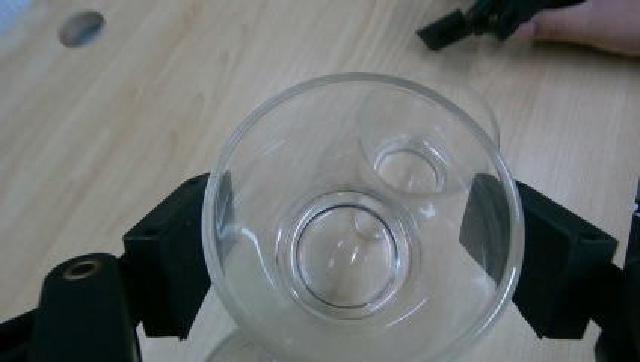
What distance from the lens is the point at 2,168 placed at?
0.945ft

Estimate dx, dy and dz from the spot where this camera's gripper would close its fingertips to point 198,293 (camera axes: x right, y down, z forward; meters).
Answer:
(-0.039, 0.020, -0.034)

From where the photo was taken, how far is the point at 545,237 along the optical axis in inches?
2.80

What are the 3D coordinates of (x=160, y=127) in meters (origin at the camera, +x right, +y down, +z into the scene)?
(-0.140, -0.047, 0.287)

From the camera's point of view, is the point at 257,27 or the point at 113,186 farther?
the point at 257,27

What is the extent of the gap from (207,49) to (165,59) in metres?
0.042

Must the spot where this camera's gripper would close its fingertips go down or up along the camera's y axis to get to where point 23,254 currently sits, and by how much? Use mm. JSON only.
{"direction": "down", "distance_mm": 51}

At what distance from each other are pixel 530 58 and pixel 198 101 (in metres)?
0.287

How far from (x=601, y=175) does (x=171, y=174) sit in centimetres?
32.8

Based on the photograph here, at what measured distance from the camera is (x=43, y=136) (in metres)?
0.296

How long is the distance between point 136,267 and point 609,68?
351 millimetres

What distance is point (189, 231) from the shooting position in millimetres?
76

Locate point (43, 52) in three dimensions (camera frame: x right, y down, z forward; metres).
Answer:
(-0.283, -0.132, 0.332)

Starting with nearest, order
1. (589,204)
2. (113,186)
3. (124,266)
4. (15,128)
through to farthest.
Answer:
(124,266)
(589,204)
(113,186)
(15,128)

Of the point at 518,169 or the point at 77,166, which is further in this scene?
the point at 77,166

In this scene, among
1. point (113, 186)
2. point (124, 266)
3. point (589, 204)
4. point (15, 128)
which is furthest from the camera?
point (15, 128)

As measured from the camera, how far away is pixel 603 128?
246 millimetres

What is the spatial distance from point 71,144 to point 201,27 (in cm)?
16.1

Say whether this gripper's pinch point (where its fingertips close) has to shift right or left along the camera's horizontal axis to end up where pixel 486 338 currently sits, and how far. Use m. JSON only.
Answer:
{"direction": "right", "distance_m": 0.097}

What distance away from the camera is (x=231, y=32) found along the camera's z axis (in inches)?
12.41

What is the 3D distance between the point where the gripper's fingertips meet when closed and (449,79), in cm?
21.0

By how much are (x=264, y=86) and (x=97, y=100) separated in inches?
6.30

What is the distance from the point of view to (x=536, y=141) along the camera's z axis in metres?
0.248

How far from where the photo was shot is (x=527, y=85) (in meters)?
0.265

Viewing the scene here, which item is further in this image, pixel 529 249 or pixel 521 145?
pixel 521 145

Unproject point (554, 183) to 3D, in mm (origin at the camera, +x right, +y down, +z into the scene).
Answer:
(171, 1, 237)

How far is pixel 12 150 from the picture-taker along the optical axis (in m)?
0.294
